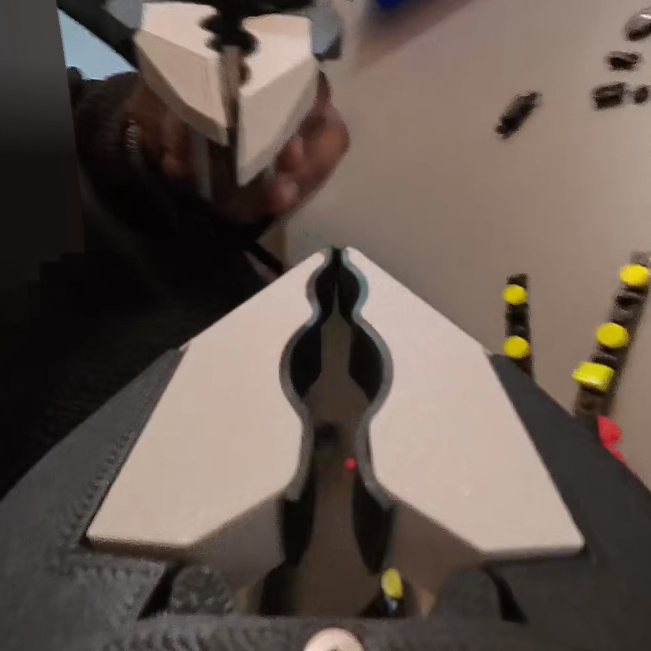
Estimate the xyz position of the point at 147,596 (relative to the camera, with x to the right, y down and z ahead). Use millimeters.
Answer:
(-20, 30, 61)

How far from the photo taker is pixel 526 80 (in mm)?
282

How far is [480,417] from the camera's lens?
0.270 ft

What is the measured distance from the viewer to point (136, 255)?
1.031 ft

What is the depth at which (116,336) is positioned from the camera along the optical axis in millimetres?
271

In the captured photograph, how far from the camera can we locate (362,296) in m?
0.114

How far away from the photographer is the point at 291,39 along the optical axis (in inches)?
7.15

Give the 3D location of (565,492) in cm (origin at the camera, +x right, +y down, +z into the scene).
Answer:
(3.2, 2.2, 7.1)

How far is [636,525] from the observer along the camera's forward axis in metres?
0.067

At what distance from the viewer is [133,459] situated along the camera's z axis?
0.250ft

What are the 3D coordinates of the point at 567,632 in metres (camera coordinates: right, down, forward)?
(0.026, 0.032, 0.057)

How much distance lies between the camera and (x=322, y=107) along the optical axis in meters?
0.225
